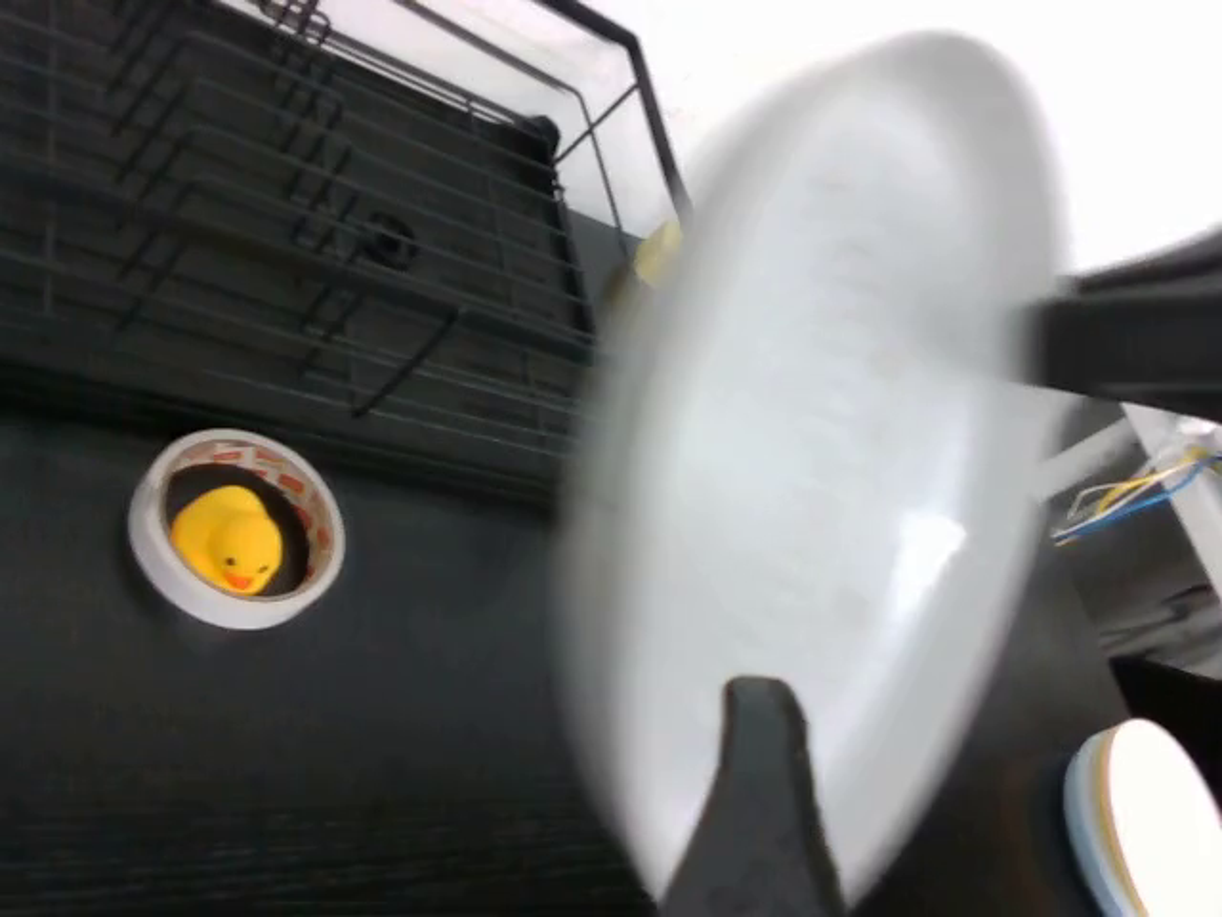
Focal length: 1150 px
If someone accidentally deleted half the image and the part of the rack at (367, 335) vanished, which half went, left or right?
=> left
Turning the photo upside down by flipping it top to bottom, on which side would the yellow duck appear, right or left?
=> left
